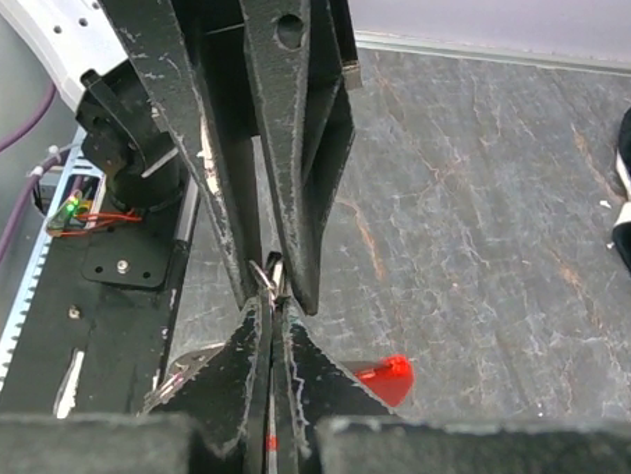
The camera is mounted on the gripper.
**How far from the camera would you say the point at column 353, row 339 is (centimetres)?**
I'd say 48.7 cm.

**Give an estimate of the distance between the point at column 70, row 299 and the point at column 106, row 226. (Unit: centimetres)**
I'd say 6.9 cm.

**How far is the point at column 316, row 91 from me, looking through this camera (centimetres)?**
Roughly 19.7 cm from the viewpoint.

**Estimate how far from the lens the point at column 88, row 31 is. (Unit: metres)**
About 0.405 m.

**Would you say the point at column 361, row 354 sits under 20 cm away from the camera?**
No

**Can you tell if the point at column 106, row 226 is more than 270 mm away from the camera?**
Yes

